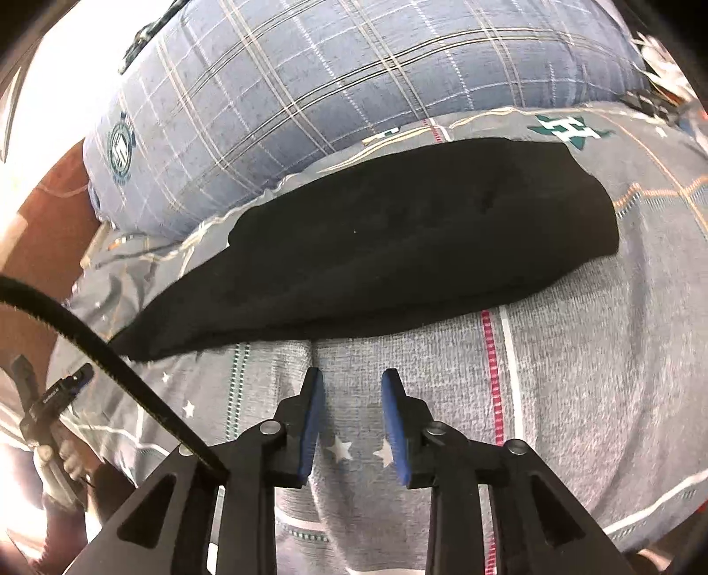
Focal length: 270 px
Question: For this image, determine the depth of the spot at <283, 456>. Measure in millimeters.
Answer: about 72 millimeters

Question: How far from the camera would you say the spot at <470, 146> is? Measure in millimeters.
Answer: about 172 millimeters

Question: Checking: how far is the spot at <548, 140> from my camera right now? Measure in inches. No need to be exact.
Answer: about 7 inches

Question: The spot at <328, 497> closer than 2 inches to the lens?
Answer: no

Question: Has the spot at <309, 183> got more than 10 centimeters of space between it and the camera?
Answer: yes

